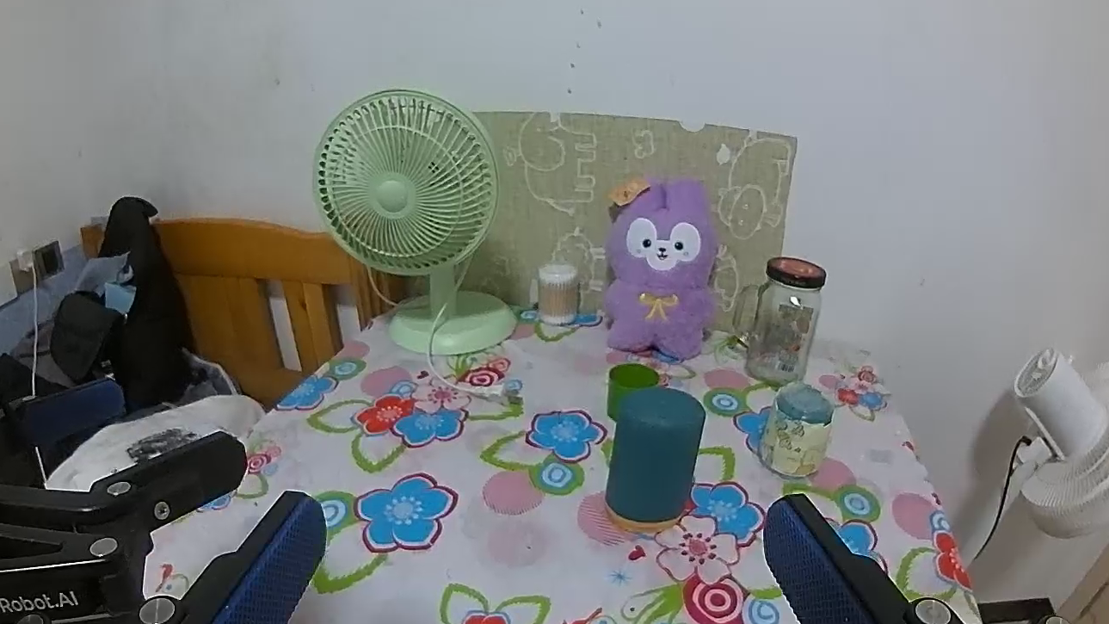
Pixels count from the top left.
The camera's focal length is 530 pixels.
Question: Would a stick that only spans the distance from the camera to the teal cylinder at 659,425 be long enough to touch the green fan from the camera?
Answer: no

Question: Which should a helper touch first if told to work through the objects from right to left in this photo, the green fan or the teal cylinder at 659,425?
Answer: the teal cylinder

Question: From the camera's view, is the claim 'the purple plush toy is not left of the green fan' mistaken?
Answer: no

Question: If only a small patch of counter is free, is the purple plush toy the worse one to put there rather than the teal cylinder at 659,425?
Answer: yes

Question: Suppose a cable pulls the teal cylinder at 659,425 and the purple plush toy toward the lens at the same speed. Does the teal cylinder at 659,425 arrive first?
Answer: yes

